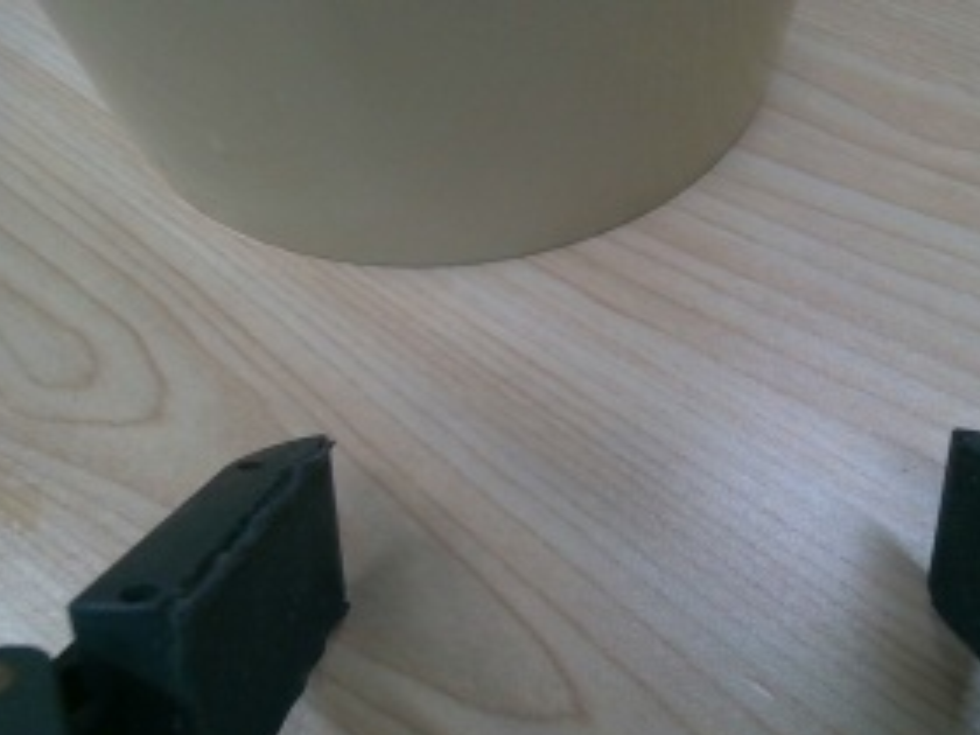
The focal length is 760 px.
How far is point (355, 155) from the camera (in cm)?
10.5
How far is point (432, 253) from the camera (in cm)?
12.4
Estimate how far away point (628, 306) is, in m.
0.12
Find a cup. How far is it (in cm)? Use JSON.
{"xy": [400, 131], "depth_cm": 10.2}
